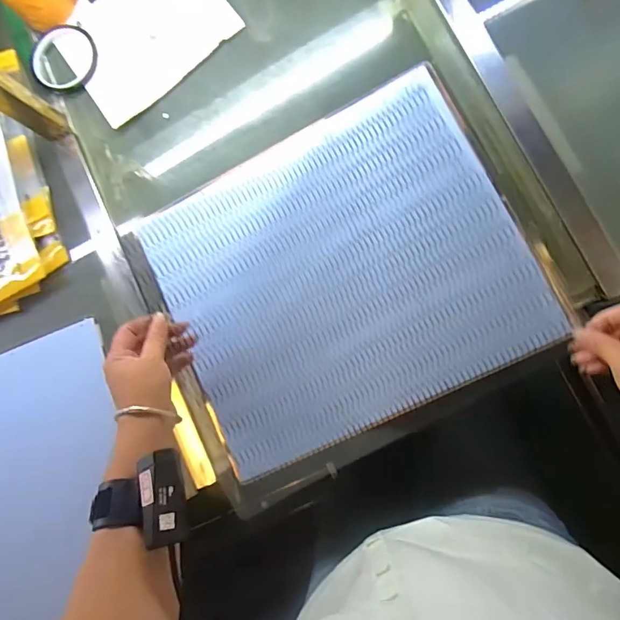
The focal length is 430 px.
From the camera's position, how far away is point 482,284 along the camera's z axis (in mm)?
470

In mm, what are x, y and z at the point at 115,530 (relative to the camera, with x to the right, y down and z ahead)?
(-159, 180, 353)

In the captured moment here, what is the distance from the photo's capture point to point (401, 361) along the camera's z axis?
0.48 metres

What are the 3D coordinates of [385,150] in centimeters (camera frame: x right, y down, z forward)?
(8.6, -18.2, 49.3)

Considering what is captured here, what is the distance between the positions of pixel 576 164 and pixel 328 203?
0.27 m

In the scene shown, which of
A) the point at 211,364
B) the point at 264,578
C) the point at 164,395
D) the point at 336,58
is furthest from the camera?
the point at 264,578

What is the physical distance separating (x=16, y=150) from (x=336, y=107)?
428mm

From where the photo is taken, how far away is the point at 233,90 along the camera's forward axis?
548 millimetres

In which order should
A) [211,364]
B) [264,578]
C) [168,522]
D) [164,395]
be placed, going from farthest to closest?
[264,578]
[211,364]
[164,395]
[168,522]

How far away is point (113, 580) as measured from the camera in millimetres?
339

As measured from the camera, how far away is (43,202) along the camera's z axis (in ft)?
1.86

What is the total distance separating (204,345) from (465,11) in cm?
49.0

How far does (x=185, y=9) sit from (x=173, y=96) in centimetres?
10.8

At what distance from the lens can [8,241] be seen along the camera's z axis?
0.56m

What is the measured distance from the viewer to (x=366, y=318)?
49.5cm

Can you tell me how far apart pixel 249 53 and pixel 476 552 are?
0.60 metres

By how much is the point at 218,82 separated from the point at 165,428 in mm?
429

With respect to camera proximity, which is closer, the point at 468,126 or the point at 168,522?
the point at 168,522

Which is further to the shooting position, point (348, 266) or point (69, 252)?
point (69, 252)

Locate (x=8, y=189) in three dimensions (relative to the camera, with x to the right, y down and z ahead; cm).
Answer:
(-39.7, -15.8, 56.8)

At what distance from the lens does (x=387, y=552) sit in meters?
0.35

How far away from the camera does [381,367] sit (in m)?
0.49

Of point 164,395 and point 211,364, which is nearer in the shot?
point 164,395
